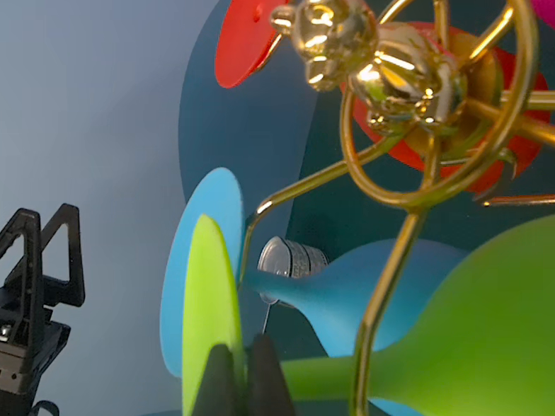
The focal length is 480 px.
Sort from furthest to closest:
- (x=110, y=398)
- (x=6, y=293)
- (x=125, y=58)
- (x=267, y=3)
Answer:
(x=110, y=398) > (x=125, y=58) > (x=6, y=293) > (x=267, y=3)

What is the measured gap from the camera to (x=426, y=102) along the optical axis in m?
0.126

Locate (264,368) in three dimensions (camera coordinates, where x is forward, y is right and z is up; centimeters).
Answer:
(9.0, -0.3, -2.4)

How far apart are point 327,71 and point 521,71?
4.4 centimetres

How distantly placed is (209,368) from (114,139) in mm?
632

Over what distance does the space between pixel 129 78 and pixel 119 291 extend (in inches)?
11.36

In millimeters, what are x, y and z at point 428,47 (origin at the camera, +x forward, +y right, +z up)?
(125, 40, 40)

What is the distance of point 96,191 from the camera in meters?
0.668

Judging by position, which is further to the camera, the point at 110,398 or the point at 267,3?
the point at 110,398

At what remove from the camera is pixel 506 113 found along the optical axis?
113 mm

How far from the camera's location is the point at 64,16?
606 mm

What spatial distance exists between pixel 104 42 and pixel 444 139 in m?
0.620

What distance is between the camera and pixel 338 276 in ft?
0.753

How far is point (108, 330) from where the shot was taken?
0.709 meters

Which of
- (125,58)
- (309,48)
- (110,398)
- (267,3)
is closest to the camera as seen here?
(309,48)

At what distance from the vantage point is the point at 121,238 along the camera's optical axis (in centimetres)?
69.6

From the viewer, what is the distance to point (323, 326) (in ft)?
0.757

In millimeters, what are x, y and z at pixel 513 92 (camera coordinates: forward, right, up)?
(112, 53, 26)

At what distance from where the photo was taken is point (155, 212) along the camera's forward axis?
28.13 inches

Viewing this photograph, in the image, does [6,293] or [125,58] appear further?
[125,58]

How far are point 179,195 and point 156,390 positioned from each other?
0.265 metres
